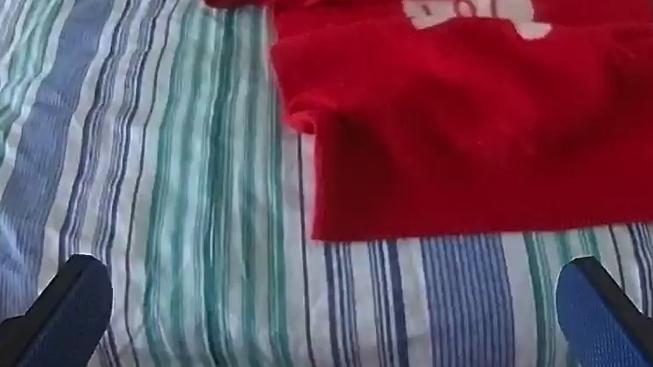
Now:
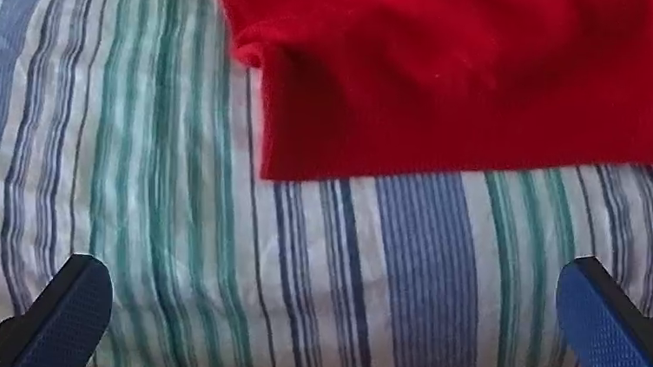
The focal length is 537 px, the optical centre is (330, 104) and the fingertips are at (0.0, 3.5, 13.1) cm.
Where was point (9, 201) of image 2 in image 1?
[65, 252]
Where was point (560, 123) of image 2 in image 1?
[596, 185]
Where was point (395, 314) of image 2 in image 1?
out of view
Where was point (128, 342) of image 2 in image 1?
out of view
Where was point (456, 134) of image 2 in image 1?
[497, 197]
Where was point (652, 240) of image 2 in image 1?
out of view
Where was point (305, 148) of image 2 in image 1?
[355, 211]
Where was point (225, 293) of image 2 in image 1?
[275, 345]
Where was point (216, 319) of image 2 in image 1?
out of view
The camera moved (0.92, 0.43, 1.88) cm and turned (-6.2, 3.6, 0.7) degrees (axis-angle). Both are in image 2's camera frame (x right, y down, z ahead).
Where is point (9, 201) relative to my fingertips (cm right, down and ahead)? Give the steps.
In image 1: (65, 252)
Lens distortion: too large to triangulate
Estimated depth ≈ 29.7 cm
Right of the camera ≈ -20.6 cm
Down from the camera ≈ 6.2 cm
From the fingertips = (right, down, depth) - fingertips = (-20.6, 6.2, 29.7) - (0.0, 3.5, 13.1) = (-20.6, 2.7, 16.6) cm
If I closed now, would that point be between the fingertips? no
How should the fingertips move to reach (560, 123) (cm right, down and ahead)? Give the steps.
In image 1: (596, 185)
Lens distortion: too large to triangulate
Estimated depth ≈ 29.4 cm
Right of the camera ≈ 13.5 cm
Down from the camera ≈ 1.1 cm
From the fingertips = (right, down, depth) - fingertips = (13.5, 1.1, 29.4) - (0.0, 3.5, 13.1) = (13.5, -2.4, 16.3) cm
If I closed now, would that point be between the fingertips? no
